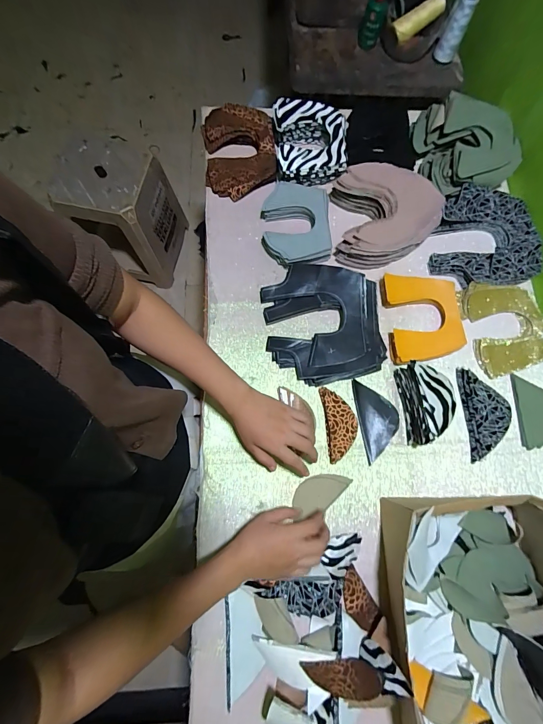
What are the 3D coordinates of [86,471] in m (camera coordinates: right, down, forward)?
(-0.134, 0.080, 0.239)

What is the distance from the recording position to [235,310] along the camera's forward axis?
1.898ft

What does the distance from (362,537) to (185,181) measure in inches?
61.71

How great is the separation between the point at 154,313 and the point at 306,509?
0.357 m

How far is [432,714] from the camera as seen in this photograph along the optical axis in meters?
0.409

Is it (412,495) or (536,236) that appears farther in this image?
(536,236)

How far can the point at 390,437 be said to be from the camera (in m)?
0.529

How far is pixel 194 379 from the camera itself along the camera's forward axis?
43.0cm

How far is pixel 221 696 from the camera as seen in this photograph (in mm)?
433

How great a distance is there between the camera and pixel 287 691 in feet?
1.425

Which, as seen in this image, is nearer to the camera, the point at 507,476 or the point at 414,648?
the point at 414,648

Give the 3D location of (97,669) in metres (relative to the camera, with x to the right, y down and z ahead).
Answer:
(-0.160, 0.282, 0.303)

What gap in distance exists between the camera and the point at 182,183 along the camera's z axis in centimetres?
147.3

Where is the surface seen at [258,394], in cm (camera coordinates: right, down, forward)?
(-1.8, 4.7, 46.6)

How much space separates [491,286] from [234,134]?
556 mm

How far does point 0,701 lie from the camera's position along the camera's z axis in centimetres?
22.8

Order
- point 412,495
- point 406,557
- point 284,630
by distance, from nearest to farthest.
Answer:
point 406,557 → point 284,630 → point 412,495

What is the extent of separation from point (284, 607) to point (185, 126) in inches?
72.10

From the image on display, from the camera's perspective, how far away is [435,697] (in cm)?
41.4

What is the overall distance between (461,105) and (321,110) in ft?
0.842

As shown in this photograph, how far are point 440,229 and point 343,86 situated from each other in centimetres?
41.1

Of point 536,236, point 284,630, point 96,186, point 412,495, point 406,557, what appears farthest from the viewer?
point 96,186

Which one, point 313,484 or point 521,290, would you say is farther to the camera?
point 521,290
